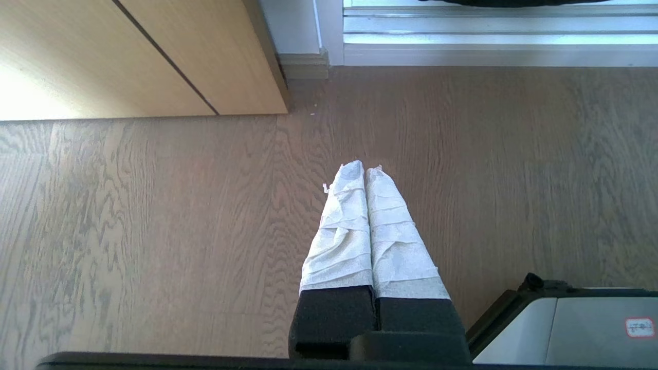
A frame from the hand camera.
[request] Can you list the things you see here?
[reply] I see a two-fingered gripper wrapped in white tape, a wood floor, a light wood furniture panel, a white frame along the top, and a pale grey and black object with a small red-and-white label.
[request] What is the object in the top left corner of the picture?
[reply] A light wood furniture panel.
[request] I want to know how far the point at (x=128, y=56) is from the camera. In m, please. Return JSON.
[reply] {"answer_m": 0.517}
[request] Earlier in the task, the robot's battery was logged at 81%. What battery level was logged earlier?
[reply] The battery was logged at 81%.
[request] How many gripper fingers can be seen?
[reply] There are two gripper fingers.
